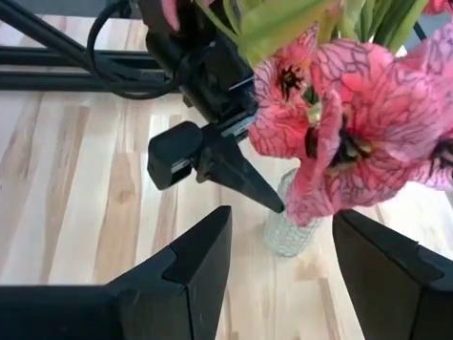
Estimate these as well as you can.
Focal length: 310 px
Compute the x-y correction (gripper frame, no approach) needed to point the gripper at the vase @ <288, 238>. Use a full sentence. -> To center the vase @ <288, 238> on the tool axis, the gripper moves 19 mm to the right and 132 mm down.
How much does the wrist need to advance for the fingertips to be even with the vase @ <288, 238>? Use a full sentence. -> Depth-wise, along the approach, the vase @ <288, 238> lies in front of the fingers by 192 mm.
